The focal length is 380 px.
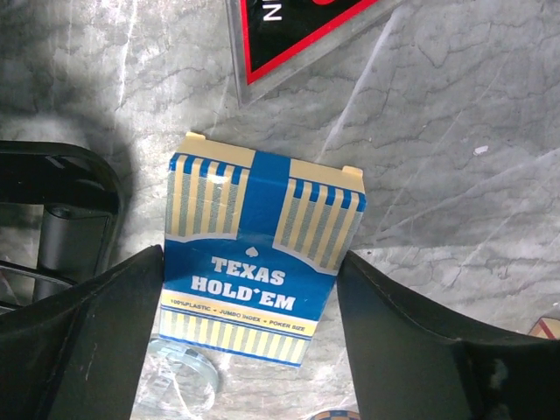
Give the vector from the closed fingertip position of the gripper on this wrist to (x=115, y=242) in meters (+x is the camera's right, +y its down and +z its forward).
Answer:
(-0.061, -0.003, 0.018)

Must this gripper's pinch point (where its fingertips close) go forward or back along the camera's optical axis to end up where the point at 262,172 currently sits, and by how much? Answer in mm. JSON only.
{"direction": "back", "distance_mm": 27}

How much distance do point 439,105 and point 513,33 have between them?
1.07 inches

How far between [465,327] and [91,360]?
0.268 ft

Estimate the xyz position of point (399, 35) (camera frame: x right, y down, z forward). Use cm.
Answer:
(3.6, -5.3, 11.5)

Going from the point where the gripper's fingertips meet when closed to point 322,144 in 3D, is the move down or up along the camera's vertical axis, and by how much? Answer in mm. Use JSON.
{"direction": "up", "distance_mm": 41}

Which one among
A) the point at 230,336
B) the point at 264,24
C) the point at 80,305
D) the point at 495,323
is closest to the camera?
the point at 80,305

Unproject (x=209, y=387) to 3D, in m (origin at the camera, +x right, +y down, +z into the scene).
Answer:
(-0.040, 0.101, 0.214)

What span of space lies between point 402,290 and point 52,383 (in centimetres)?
8.2

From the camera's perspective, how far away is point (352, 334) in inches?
4.81

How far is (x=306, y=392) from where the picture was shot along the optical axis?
8.51 inches

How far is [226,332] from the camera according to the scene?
154 millimetres

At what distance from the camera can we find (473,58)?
4.62 inches

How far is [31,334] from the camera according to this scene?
6.4cm

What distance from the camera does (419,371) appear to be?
0.07 metres

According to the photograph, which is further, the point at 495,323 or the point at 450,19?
the point at 495,323

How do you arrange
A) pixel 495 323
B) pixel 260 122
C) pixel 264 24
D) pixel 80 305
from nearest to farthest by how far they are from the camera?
pixel 80 305
pixel 264 24
pixel 260 122
pixel 495 323

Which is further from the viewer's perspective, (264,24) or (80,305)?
(264,24)

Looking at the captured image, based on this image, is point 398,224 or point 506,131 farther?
point 398,224

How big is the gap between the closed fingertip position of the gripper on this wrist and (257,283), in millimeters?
13

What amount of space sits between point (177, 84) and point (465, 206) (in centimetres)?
11.4

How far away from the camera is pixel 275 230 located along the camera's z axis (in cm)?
12.8

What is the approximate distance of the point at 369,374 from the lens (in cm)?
10.3

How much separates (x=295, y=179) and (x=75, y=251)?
9.1cm

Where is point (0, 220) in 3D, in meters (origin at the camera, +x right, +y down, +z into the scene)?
(-0.126, 0.005, 0.164)

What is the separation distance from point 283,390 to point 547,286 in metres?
0.14

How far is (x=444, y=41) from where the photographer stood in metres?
0.12
